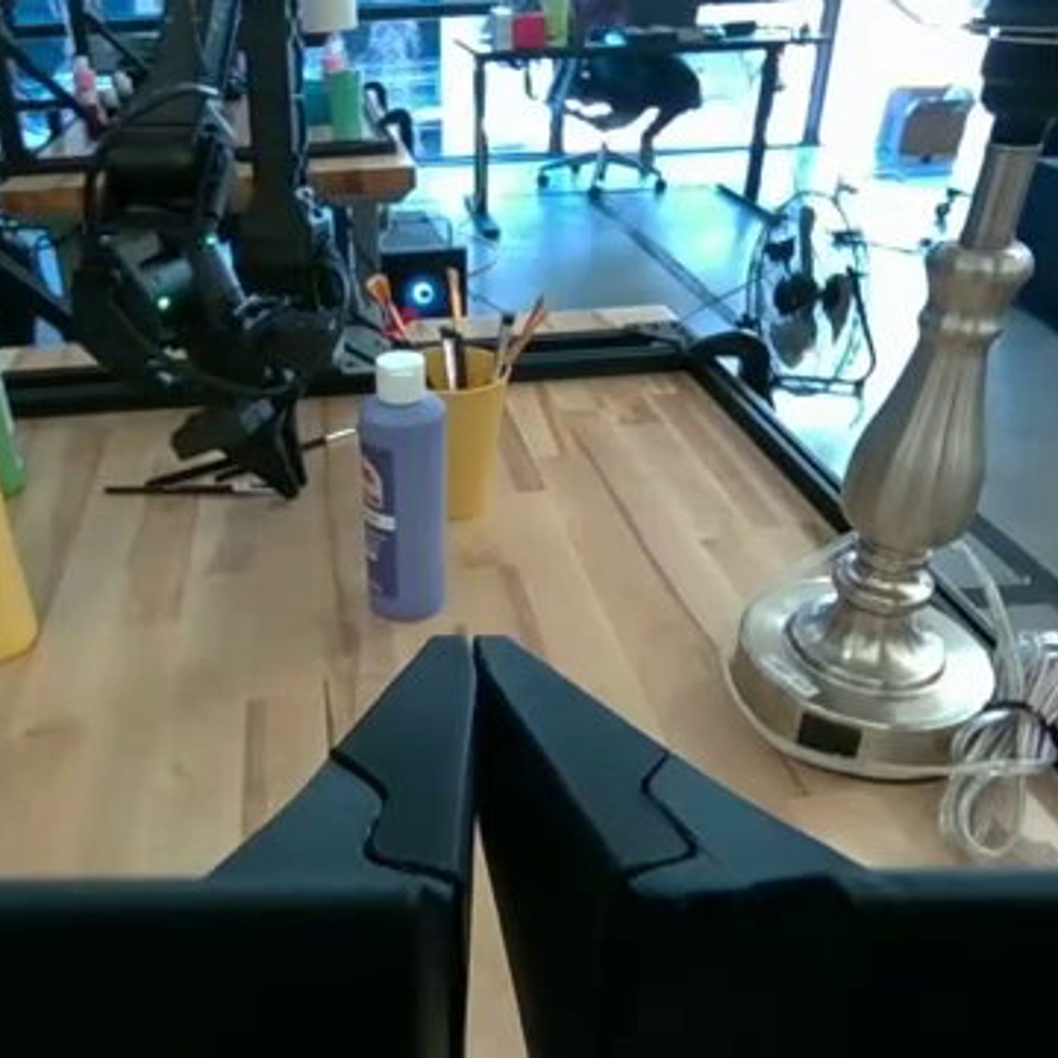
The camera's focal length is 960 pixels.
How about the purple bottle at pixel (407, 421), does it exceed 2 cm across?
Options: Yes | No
Yes
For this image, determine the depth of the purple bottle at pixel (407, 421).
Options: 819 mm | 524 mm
524 mm
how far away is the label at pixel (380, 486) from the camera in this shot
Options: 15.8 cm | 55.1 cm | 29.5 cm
55.1 cm
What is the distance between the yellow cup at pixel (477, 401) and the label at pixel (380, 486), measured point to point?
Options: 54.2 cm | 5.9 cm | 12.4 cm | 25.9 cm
12.4 cm
